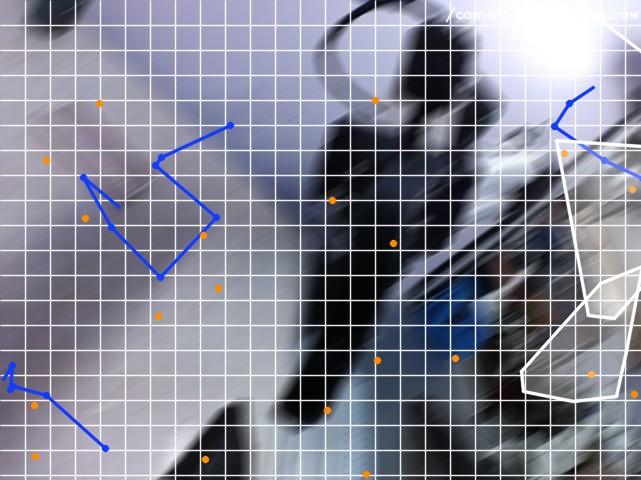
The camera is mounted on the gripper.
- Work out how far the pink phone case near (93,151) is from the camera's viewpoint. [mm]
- 329 mm
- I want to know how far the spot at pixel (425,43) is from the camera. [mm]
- 166 mm
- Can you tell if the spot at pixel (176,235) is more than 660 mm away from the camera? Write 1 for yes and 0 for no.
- 0
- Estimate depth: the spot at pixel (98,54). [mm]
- 451 mm
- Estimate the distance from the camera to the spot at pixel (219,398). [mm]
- 275 mm
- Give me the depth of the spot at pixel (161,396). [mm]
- 235 mm
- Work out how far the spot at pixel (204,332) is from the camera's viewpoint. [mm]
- 313 mm
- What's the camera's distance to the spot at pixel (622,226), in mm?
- 3343 mm
